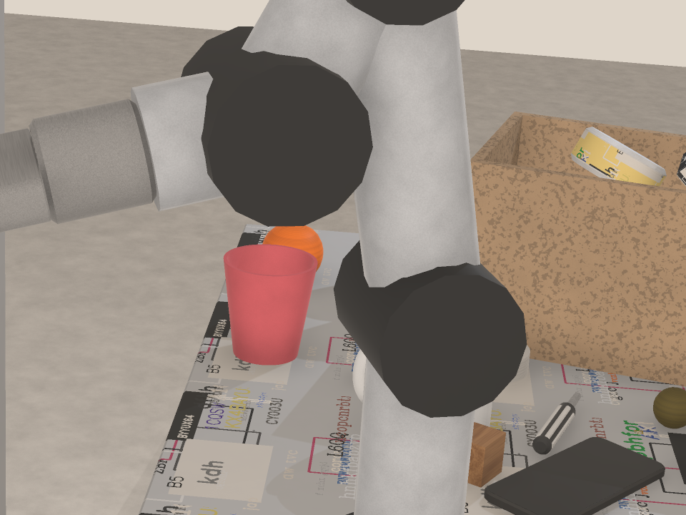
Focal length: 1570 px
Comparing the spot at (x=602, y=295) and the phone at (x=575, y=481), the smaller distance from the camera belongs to the phone at (x=575, y=481).
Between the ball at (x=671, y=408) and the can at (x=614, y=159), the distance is 26 cm.
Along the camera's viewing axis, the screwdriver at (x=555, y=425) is 122 cm out.
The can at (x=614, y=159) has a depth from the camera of 140 cm.
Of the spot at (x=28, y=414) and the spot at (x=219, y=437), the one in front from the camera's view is the spot at (x=219, y=437).
